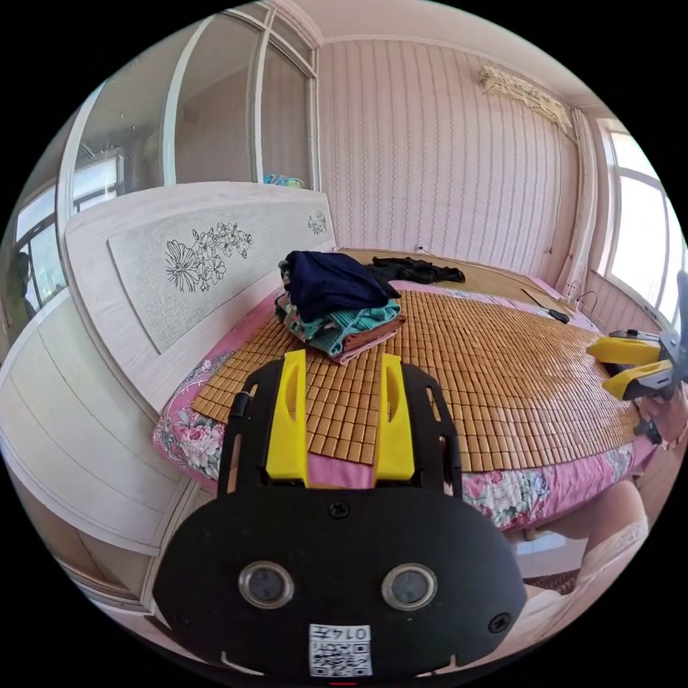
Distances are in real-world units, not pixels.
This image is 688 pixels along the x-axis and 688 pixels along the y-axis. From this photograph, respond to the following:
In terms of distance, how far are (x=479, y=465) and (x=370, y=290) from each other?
47.2 cm

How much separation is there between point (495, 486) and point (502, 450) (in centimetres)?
8.4

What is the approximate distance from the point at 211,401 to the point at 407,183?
82.76 inches

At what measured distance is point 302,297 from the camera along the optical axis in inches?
18.29

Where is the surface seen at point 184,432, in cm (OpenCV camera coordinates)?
(-40.0, 20.4, 37.8)

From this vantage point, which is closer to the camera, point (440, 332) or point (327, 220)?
point (440, 332)

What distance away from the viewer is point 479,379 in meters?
0.48

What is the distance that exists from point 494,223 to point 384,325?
1.91 meters

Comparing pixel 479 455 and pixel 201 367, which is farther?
pixel 201 367

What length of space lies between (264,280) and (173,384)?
0.61m

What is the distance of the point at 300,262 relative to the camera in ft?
1.71

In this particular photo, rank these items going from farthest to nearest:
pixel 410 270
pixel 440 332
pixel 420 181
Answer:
pixel 420 181, pixel 410 270, pixel 440 332

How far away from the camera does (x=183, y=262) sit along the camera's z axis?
1.526 feet

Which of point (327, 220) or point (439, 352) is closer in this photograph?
point (439, 352)

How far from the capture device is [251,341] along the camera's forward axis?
2.141 feet

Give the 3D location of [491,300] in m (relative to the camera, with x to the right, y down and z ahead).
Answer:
(0.806, -0.272, 0.916)

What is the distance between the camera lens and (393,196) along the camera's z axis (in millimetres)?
1499

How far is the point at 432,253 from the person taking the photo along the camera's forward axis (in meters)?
1.74

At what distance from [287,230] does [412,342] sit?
946mm

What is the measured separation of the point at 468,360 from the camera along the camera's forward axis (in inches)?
21.45

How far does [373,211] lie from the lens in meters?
1.62

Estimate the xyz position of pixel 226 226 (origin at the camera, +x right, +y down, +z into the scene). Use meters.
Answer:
(-0.459, -0.475, 0.609)

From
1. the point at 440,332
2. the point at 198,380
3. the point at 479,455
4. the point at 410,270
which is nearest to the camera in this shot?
the point at 479,455
